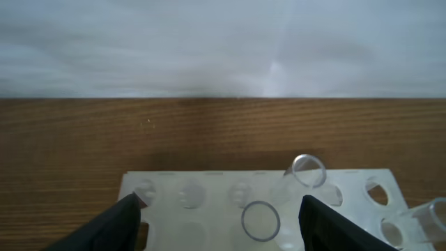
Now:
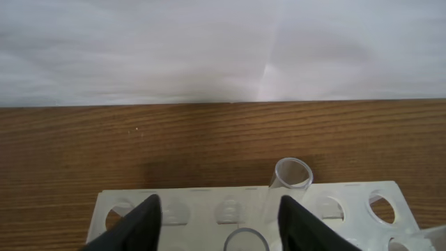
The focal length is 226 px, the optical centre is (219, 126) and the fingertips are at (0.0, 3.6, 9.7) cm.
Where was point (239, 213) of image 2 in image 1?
[249, 196]
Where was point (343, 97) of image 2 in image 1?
[344, 95]
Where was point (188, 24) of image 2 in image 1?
[199, 23]
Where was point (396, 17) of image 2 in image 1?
[397, 20]
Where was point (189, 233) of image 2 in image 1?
[205, 212]
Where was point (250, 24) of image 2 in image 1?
[257, 25]
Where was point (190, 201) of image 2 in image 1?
[205, 183]
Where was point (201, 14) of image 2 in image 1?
[212, 14]
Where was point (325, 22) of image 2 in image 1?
[328, 24]
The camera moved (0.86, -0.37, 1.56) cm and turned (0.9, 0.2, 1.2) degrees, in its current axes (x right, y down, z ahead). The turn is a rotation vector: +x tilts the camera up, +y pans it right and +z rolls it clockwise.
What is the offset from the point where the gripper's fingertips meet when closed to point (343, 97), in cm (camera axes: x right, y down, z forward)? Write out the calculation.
Match in image 1: (344, 95)
Lens distortion: small
With the camera's turn undone = (344, 95) rotated by (-0.9, -0.2, -1.2) degrees = (342, 96)
Disparity in x = 342 − 343 = -1 px, too small to triangulate
Estimated depth ≈ 29.3 cm
Right of the camera ≈ 16.3 cm
Down from the camera ≈ -3.8 cm
Offset = (right, down, depth) − fingertips = (16.3, -3.8, 29.3) − (0.0, 3.6, 9.7) = (16.3, -7.4, 19.6) cm
Between the fingers? no
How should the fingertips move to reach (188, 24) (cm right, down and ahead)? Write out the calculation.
Match in image 1: (199, 23)
Lens distortion: small
With the camera's turn undone = (199, 23) rotated by (-0.9, -0.2, -1.2) degrees = (196, 28)
Disparity in x = 196 − 188 = 8 px, too small to triangulate
Estimated depth ≈ 20.6 cm
Right of the camera = (x − centre x) × depth / focal length = (188 − 219) × 20.6 / 226 = -2.8 cm
Down from the camera = (y − centre y) × depth / focal length = (24 − 126) × 20.6 / 226 = -9.3 cm
Offset = (right, down, depth) − fingertips = (-2.8, -9.3, 20.6) − (0.0, 3.6, 9.7) = (-2.8, -12.9, 10.9) cm
Between the fingers? no
